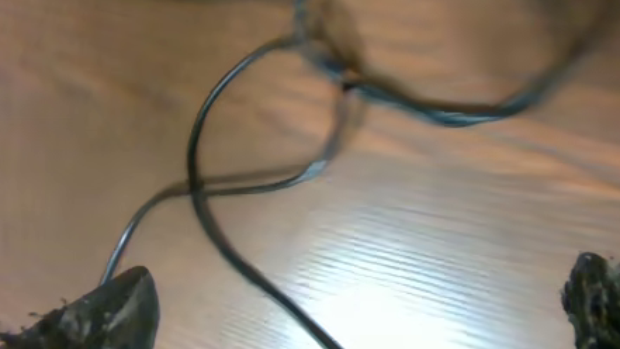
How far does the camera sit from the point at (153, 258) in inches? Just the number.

12.2

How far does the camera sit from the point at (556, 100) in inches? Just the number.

8.2

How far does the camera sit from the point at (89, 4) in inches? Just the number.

12.8

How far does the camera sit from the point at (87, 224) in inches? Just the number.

13.1

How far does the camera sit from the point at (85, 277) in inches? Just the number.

13.2

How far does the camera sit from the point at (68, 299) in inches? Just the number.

13.5

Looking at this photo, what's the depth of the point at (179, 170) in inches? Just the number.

11.8

